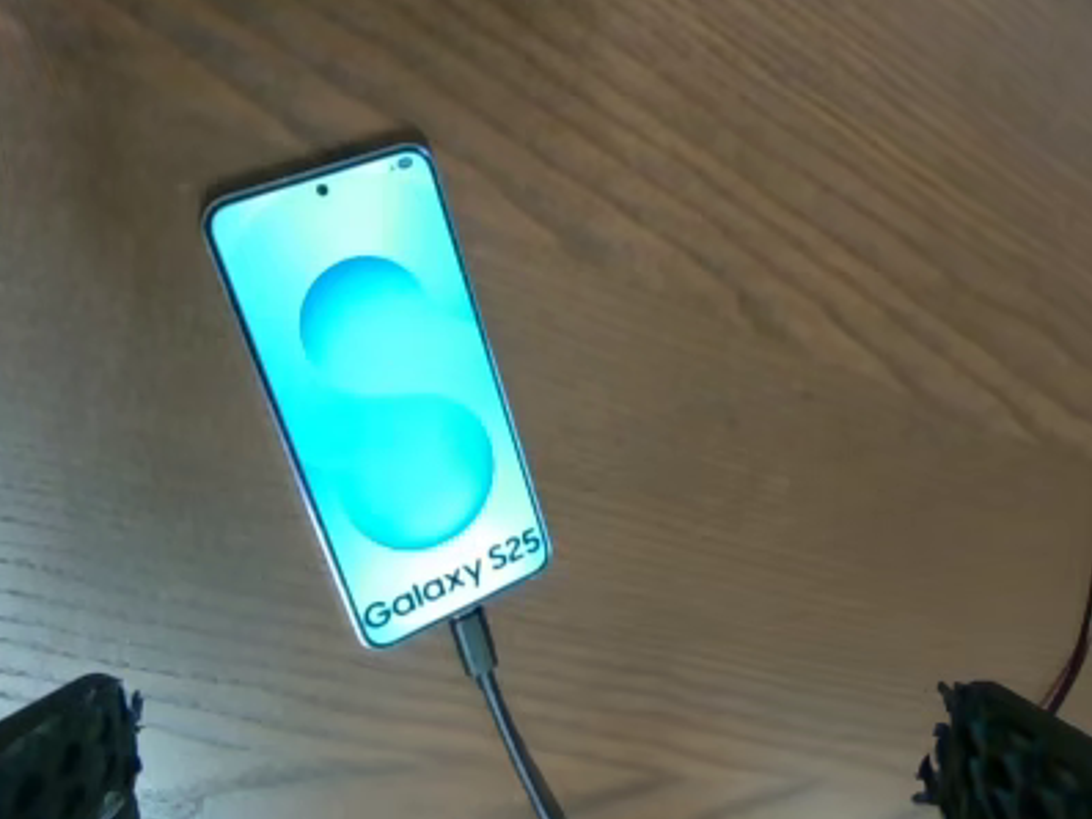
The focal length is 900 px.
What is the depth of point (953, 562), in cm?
42.2
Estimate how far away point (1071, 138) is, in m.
0.41
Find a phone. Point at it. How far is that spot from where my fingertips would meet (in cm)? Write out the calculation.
Where the fingertips would meet: at (523, 732), depth ≈ 9.5 cm
Phone: at (334, 245), depth ≈ 25.6 cm
Forward = object depth - fingertip depth = 25.6 - 9.5 = 16.1 cm
Right of the fingertips ≈ -5.6 cm
Down from the fingertips ≈ -8.3 cm
Distance = √(forward² + right² + down²) = √(16.1² + (-5.6)² + (-8.3)²) = 19.0 cm
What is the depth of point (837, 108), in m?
0.34
